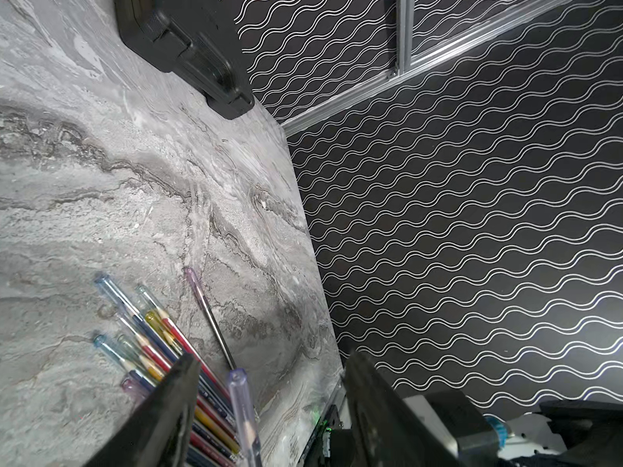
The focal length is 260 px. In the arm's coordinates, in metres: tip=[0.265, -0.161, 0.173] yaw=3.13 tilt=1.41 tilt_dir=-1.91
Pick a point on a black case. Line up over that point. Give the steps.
Black case: pixel (179, 31)
Spot straight below the gripper: (22, 407)
Error right in the image ≈ -0.062 m (measured parallel to the ground, though from here the point appears right of the landing spot)
Error up in the image ≈ 0.335 m
Image right, in the arm's axes = (cos(yaw), sin(yaw)) = (cos(3.13), sin(3.13)) = (-1.000, 0.012)
Image up, in the arm's axes = (-sin(yaw), cos(yaw)) = (-0.012, -1.000)
Move = error right × image right + error up × image up = -0.062 × (-1.000, 0.012) + 0.335 × (-0.012, -1.000) = (0.058, -0.336) m
New position = tip + move = (0.265, -0.161) + (0.058, -0.336) = (0.323, -0.497) m
Length of the move = √(0.058² + (-0.336)²) = 0.341 m
Lined up before moving (within 0.02 m)? 0.341 ≥ 0.02, so no
